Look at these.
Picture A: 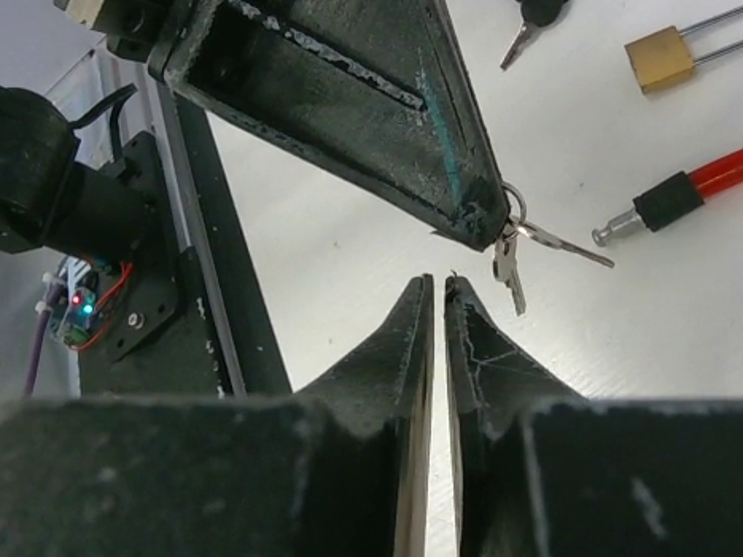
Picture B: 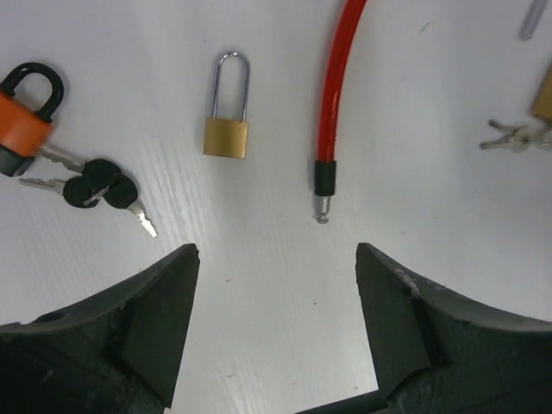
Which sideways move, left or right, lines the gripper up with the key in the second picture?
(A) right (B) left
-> B
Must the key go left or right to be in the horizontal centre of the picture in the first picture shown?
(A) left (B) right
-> A
